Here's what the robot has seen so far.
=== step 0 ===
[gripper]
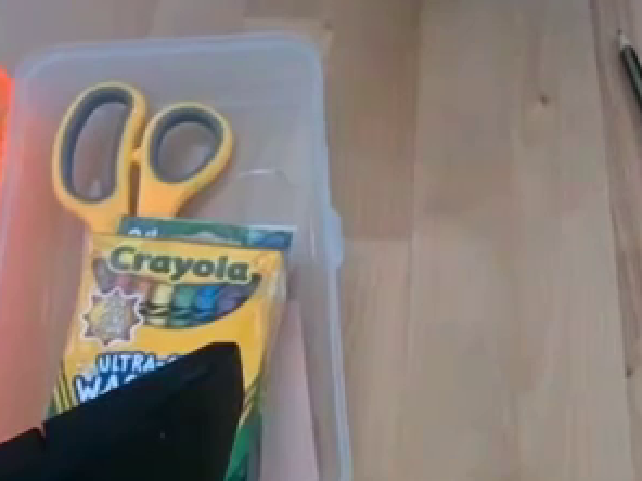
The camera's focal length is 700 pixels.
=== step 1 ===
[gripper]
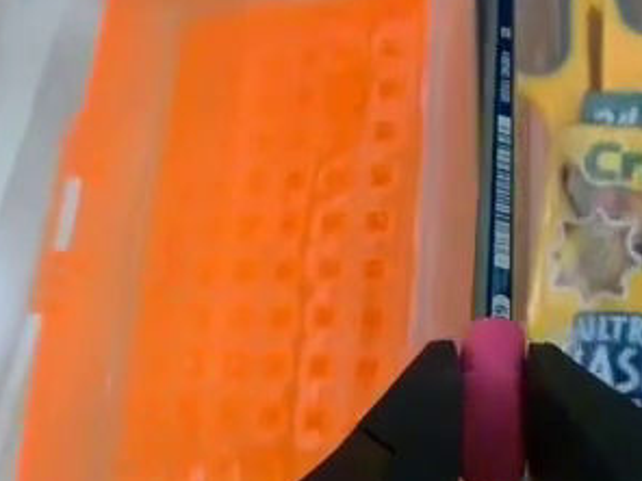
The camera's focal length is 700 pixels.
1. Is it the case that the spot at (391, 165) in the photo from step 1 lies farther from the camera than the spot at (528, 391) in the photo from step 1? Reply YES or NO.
YES
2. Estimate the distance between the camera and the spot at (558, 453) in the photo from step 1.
It's about 0.080 metres away.
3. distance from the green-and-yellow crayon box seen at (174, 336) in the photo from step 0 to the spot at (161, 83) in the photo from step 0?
About 0.142 metres.
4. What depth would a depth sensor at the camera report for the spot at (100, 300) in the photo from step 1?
0.278 metres.
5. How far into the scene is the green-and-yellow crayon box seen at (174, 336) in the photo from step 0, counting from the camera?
Maybe 0.260 metres.
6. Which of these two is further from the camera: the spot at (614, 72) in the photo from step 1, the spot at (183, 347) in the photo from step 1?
The farther one is the spot at (183, 347) in the photo from step 1.
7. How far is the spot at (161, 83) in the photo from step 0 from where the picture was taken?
It's about 0.349 metres away.
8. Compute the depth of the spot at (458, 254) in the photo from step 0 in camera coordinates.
0.317 metres or so.
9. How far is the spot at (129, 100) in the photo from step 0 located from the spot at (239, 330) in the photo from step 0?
It's about 0.144 metres.
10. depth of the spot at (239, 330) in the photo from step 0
The camera is 0.260 metres from the spot at (239, 330) in the photo from step 0.
